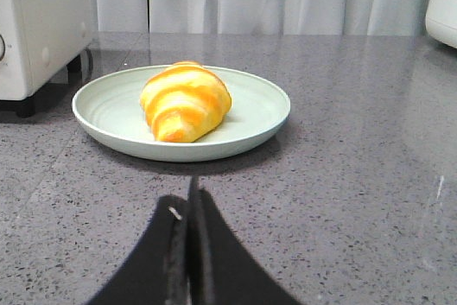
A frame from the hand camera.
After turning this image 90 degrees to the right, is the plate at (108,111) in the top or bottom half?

top

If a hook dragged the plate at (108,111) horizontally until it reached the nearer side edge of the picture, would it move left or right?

left

